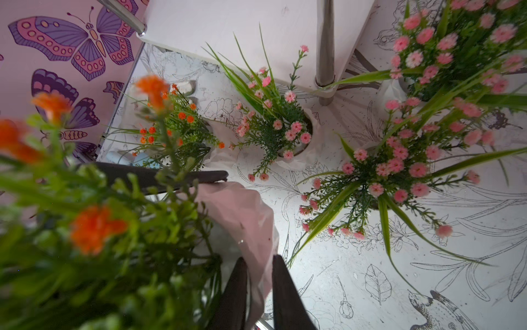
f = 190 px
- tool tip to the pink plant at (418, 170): 0.136 m
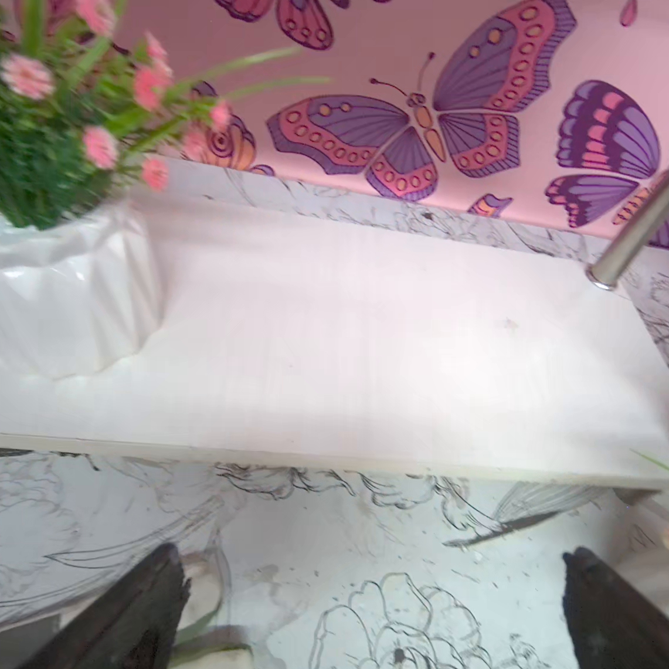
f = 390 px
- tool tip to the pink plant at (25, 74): 0.153 m
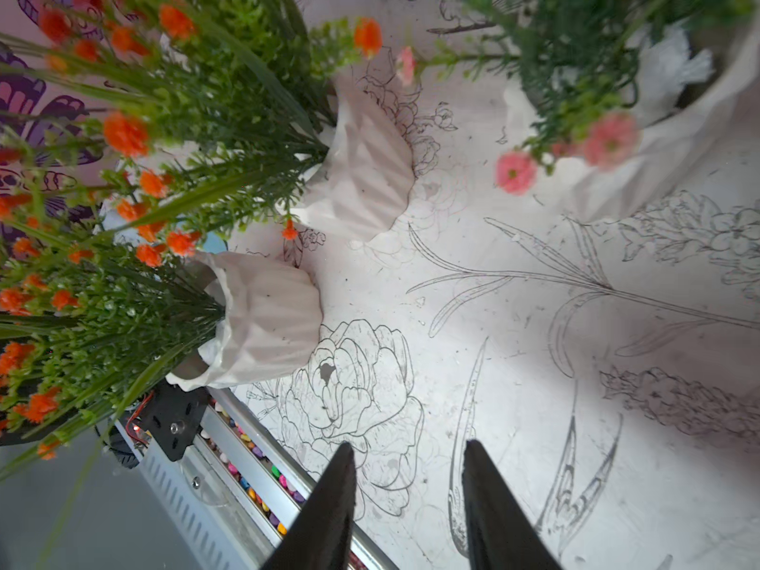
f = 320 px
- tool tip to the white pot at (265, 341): 0.152 m
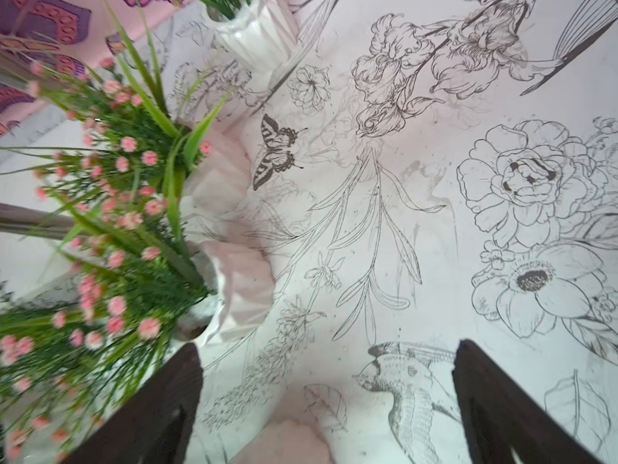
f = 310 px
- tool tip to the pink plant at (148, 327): 0.141 m
